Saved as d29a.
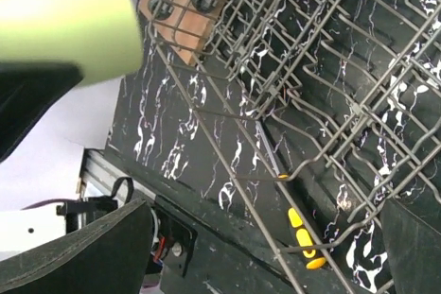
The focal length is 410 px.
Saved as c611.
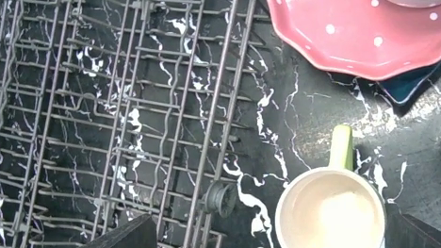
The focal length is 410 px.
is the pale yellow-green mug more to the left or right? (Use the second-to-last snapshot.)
left
